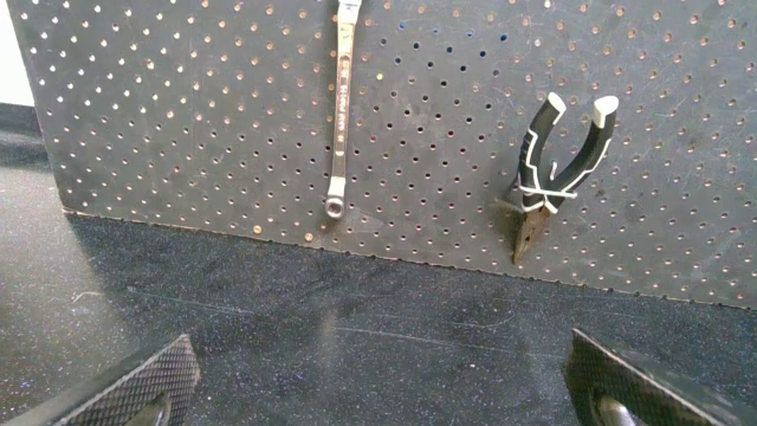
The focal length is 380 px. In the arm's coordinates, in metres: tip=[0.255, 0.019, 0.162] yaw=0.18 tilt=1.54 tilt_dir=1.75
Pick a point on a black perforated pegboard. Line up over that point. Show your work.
Black perforated pegboard: at (178, 118)
Where the gripper would land: below the picture
Offset right in the picture ≈ -0.187 m
Offset up in the picture ≈ 0.262 m
Picture right, in the arm's axes = (cos(yaw), sin(yaw)) = (cos(0.18), sin(0.18)) = (0.984, 0.179)
Picture up, in the arm's axes = (-sin(yaw), cos(yaw)) = (-0.179, 0.984)
Move = offset right × picture right + offset up × picture up = -0.187 × (0.984, 0.179) + 0.262 × (-0.179, 0.984) = (-0.231, 0.224) m
Target = tip + move = (0.255, 0.019) + (-0.231, 0.224) = (0.024, 0.243) m
Length of the move = √((-0.231)² + 0.224²) = 0.322 m
Lined up already (within 0.02 m)? 0.322 ≥ 0.02, so no
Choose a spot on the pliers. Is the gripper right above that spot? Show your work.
Pliers: at (583, 161)
Where the gripper would land: below the picture
Offset right in the picture ≈ 0.144 m
Offset up in the picture ≈ 0.204 m
Picture right, in the arm's axes = (cos(yaw), sin(yaw)) = (cos(0.18), sin(0.18)) = (0.984, 0.179)
Picture up, in the arm's axes = (-sin(yaw), cos(yaw)) = (-0.179, 0.984)
Move = offset right × picture right + offset up × picture up = 0.144 × (0.984, 0.179) + 0.204 × (-0.179, 0.984) = (0.105, 0.227) m
Target = tip + move = (0.255, 0.019) + (0.105, 0.227) = (0.360, 0.246) m
Length of the move = √(0.105² + 0.227²) = 0.250 m
Lined up (within 0.02 m)? 0.250 ≥ 0.02, so no
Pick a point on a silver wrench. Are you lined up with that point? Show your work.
Silver wrench: at (341, 105)
Where the gripper would land: below the picture
Offset right in the picture ≈ -0.040 m
Offset up in the picture ≈ 0.248 m
Picture right, in the arm's axes = (cos(yaw), sin(yaw)) = (cos(0.18), sin(0.18)) = (0.984, 0.179)
Picture up, in the arm's axes = (-sin(yaw), cos(yaw)) = (-0.179, 0.984)
Move = offset right × picture right + offset up × picture up = -0.040 × (0.984, 0.179) + 0.248 × (-0.179, 0.984) = (-0.084, 0.237) m
Target = tip + move = (0.255, 0.019) + (-0.084, 0.237) = (0.171, 0.256) m
Length of the move = √((-0.084)² + 0.237²) = 0.251 m
Lined up (within 0.02 m)? 0.251 ≥ 0.02, so no
